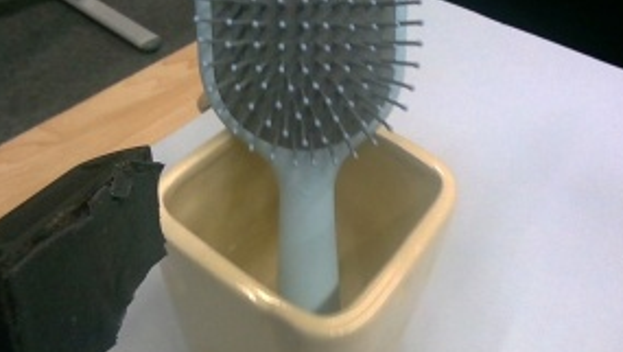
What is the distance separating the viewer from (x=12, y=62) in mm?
1408

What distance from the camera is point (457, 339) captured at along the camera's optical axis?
241 millimetres

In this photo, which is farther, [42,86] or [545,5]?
[42,86]

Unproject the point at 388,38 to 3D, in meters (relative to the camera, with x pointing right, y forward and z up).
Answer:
(0.025, 0.148, 0.044)

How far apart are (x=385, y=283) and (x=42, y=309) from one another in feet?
0.306

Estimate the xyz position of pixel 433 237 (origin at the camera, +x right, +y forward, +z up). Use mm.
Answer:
(40, 152, -20)

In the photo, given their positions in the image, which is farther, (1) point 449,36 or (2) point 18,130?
(2) point 18,130

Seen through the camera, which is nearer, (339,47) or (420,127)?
(339,47)

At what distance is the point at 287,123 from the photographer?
15.7 centimetres

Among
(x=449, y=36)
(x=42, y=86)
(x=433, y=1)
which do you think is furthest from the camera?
(x=42, y=86)

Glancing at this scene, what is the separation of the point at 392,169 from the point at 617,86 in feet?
1.077

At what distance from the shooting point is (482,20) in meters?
0.458

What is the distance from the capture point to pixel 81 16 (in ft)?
5.194

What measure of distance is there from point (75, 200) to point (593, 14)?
76.9 centimetres

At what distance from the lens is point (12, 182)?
32.6 cm

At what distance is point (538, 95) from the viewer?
380mm

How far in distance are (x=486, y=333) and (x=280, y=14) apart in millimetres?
194

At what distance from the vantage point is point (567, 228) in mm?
290

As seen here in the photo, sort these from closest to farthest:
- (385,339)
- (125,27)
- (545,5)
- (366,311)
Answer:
1. (366,311)
2. (385,339)
3. (545,5)
4. (125,27)

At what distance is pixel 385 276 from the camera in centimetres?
13.8

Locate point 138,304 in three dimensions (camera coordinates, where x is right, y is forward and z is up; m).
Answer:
(-0.086, 0.250, -0.064)

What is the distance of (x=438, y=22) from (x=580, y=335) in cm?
31.5

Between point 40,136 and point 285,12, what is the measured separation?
28.7 centimetres
